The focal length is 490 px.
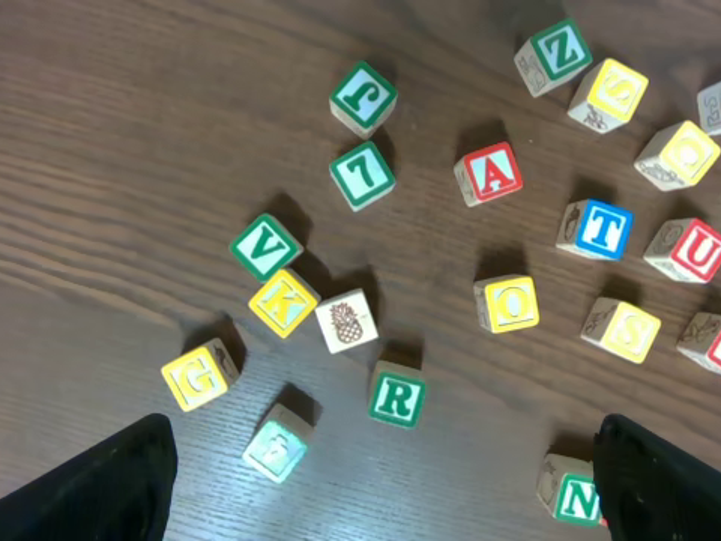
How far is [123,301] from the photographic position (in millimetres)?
319

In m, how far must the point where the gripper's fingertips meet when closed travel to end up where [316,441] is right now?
0.243

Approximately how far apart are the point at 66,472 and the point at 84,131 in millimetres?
300

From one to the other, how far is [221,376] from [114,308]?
0.293ft

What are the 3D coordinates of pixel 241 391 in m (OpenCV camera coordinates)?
(-0.078, 0.079, 0.321)

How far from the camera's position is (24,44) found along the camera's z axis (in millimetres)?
314

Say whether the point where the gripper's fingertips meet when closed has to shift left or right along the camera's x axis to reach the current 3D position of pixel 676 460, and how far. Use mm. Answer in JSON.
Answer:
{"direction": "right", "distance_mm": 46}

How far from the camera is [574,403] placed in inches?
12.72

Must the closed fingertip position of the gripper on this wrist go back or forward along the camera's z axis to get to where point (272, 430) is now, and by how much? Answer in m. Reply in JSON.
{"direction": "forward", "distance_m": 0.197}

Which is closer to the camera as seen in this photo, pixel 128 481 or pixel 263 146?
pixel 128 481

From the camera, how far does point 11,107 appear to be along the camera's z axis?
1.032ft

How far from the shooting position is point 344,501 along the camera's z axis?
324 millimetres

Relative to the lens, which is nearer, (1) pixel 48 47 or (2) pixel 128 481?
(2) pixel 128 481

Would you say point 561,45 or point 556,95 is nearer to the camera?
point 561,45

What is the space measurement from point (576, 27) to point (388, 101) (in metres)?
0.122

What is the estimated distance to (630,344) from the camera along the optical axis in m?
0.292

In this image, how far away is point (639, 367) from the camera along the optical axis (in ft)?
1.059

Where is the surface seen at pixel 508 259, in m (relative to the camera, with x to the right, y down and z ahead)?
(0.098, -0.008, 0.320)

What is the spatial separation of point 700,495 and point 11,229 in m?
0.373

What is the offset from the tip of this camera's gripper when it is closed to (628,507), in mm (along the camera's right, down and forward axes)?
(44, 8, -13)

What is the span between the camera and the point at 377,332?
32.1 centimetres

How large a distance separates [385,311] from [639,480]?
0.798 ft

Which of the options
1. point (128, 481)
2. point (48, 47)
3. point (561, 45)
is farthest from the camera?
point (48, 47)

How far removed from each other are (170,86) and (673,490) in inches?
13.10

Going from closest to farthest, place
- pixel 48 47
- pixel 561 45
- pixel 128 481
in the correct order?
pixel 128 481
pixel 561 45
pixel 48 47

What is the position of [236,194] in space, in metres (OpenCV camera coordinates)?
(-0.079, -0.049, 0.317)

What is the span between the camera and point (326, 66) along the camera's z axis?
0.315 m
